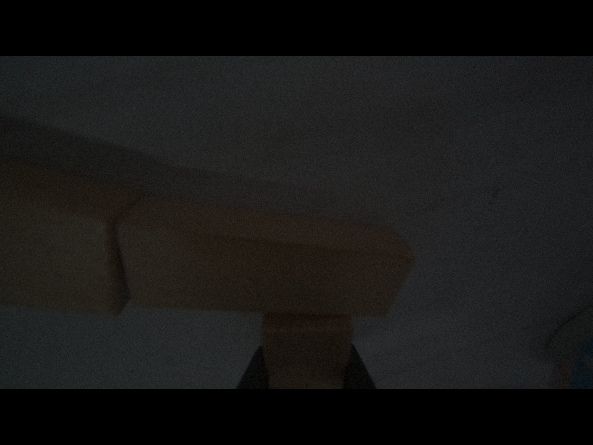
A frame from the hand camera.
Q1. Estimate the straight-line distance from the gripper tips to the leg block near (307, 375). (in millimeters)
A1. 17

